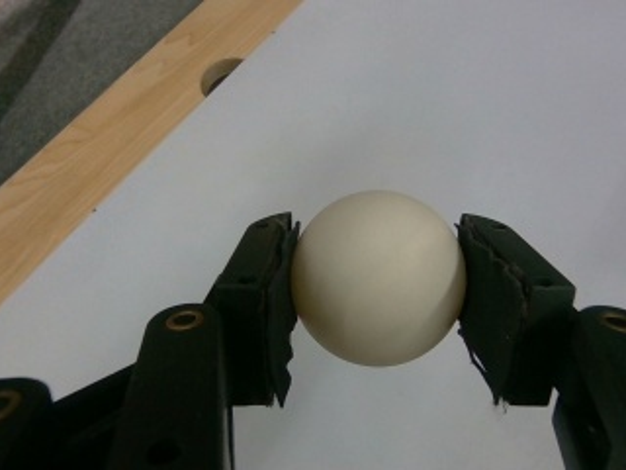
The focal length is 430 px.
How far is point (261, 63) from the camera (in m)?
0.343
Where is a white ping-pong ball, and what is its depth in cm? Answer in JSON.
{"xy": [378, 269], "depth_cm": 8.3}
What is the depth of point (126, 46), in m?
1.219
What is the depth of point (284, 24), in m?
0.358
